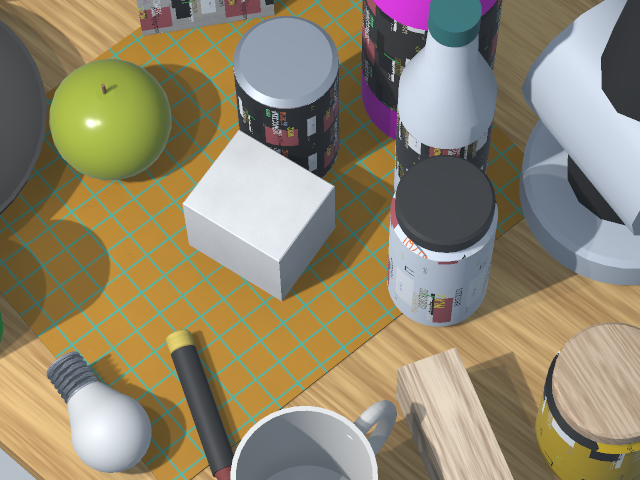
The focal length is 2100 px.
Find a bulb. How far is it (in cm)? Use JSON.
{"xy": [100, 417], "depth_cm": 128.9}
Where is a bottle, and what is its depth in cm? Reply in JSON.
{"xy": [446, 91], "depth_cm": 124.6}
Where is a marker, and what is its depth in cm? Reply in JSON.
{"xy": [201, 403], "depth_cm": 132.7}
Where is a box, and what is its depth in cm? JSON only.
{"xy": [260, 214], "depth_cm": 132.9}
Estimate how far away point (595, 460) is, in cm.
125.9
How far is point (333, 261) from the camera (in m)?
1.385
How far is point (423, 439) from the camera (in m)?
1.297
